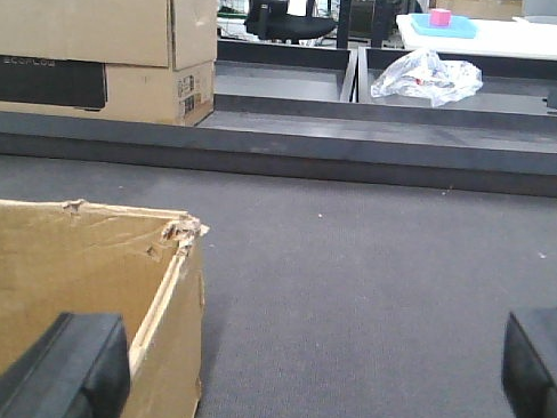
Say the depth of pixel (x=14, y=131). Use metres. approx. 0.935 meters
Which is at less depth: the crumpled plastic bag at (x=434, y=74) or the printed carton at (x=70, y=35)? the printed carton
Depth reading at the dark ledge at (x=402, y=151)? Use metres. approx. 0.872 meters
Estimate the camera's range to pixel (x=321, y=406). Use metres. approx. 0.523 meters
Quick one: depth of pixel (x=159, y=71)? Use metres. approx. 0.892 meters
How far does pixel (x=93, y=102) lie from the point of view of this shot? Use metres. approx. 0.922 meters
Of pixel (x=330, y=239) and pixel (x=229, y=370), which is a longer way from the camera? pixel (x=330, y=239)
